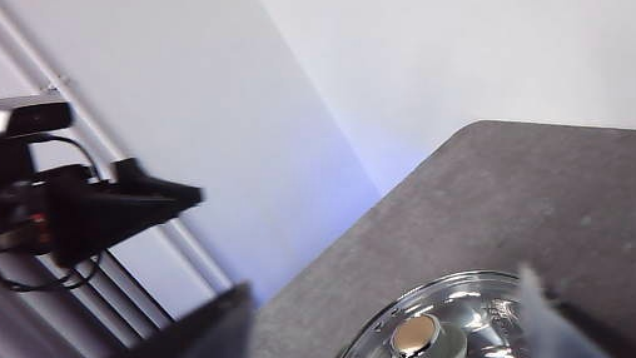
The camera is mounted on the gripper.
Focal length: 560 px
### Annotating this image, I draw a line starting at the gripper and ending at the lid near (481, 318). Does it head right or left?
right

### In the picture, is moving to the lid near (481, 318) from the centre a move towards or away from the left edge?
away from

